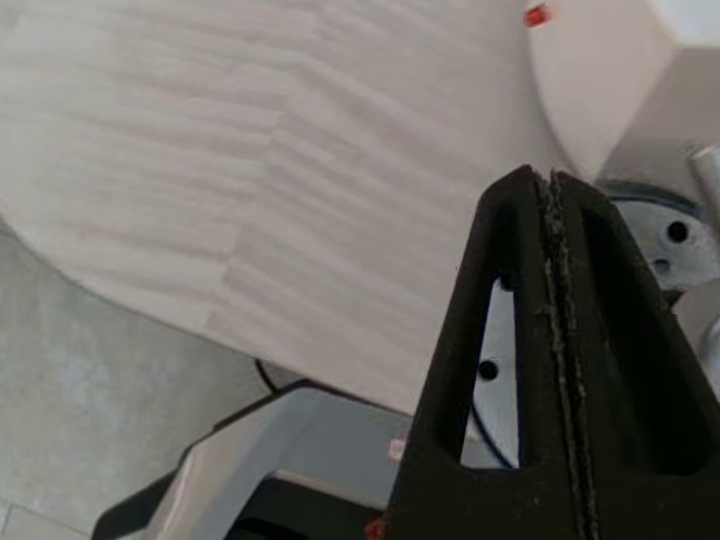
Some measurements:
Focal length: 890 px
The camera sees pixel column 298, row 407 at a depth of 93 cm.
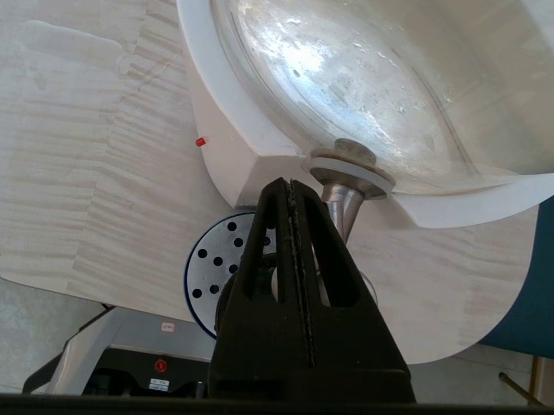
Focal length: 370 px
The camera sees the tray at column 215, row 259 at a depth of 32 cm.
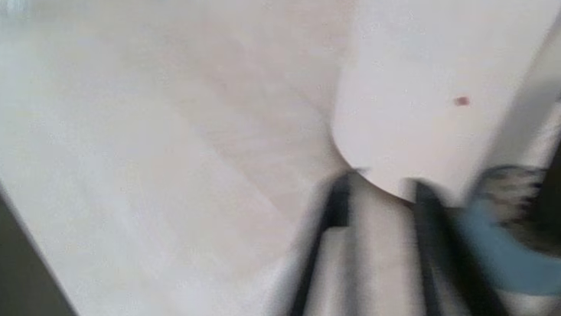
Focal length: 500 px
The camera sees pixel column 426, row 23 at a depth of 38 cm.
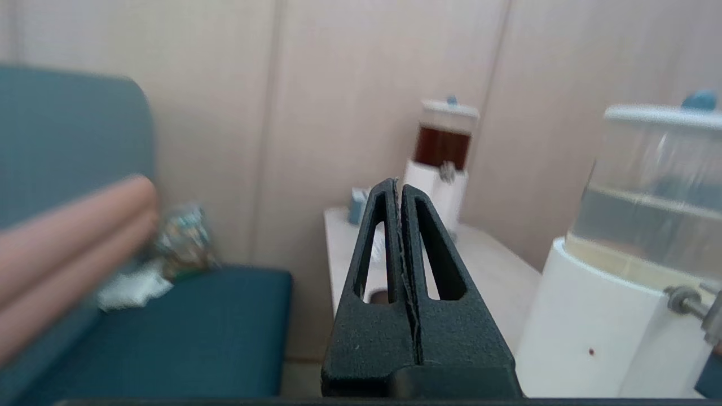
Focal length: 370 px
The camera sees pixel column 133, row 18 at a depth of 108 cm.
